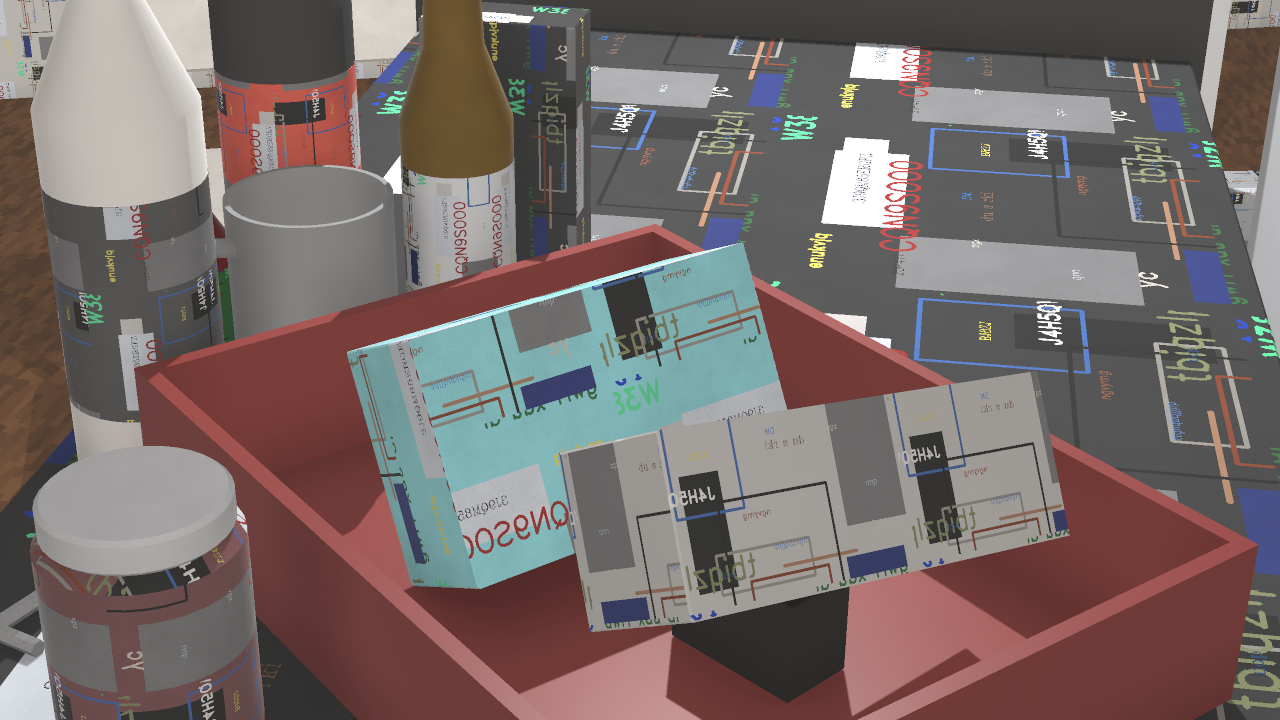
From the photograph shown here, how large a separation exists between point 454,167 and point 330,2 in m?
0.11

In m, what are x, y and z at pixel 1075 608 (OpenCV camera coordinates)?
(0.191, 0.109, 0.861)

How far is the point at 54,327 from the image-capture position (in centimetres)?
311.8

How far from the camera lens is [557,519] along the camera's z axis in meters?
0.84

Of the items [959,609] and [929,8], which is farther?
[929,8]

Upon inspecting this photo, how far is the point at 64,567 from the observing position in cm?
71.0

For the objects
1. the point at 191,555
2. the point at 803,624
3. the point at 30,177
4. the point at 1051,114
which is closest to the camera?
the point at 191,555

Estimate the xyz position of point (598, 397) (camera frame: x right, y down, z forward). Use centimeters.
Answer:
(-1.8, 1.6, 85.8)

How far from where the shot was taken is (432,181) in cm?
101.4

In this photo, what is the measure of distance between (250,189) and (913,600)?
41.7cm

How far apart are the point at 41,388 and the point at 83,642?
2323mm

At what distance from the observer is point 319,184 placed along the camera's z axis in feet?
3.46

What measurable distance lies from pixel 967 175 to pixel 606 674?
62.9 cm

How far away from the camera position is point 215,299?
0.94 metres

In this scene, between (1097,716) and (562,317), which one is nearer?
(1097,716)

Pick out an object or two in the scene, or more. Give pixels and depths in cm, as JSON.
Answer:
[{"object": "jar", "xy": [146, 589], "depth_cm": 70.4}]

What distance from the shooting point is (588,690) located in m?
0.81

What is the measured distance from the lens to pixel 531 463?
837 mm
